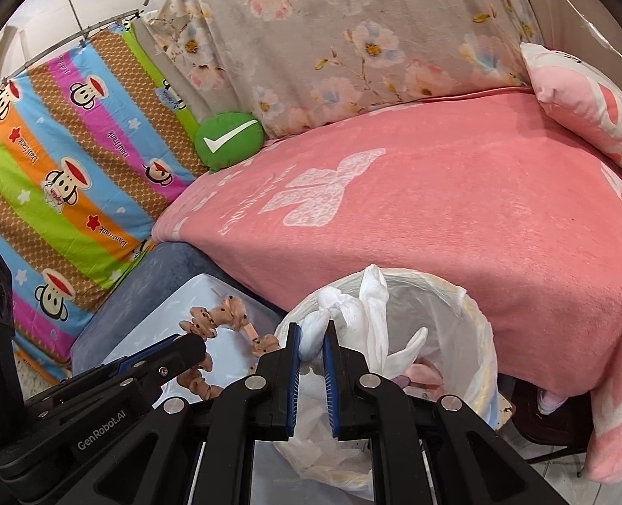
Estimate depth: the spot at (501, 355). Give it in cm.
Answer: Roughly 26.5 cm.
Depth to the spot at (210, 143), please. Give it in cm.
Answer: I'd say 113.1 cm.
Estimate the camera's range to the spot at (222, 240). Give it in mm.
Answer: I'd estimate 581 mm.
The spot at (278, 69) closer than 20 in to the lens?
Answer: no
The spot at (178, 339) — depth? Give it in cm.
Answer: 13.0 cm from the camera.
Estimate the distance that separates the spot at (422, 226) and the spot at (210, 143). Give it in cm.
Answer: I get 114.4 cm.
